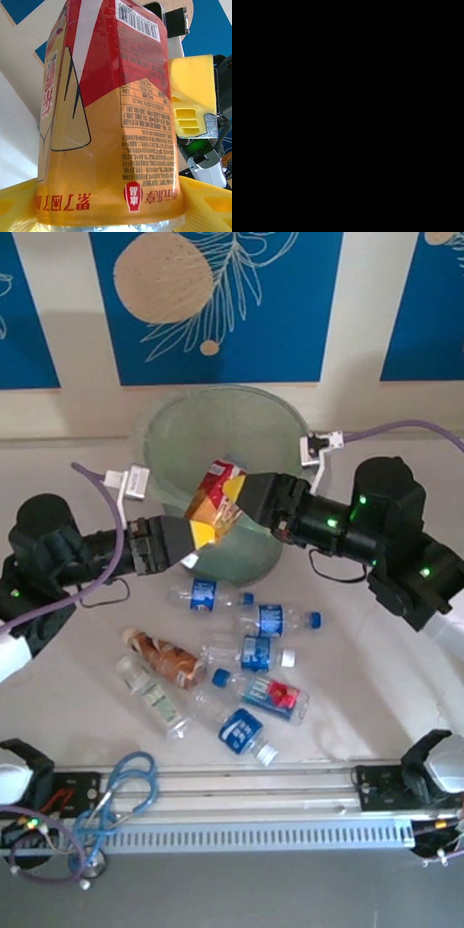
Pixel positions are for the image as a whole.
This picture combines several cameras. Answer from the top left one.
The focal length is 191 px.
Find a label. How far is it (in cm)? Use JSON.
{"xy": [106, 121], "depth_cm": 5.9}
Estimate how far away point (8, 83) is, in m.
0.692
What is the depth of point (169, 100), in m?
0.074
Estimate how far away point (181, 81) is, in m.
0.095
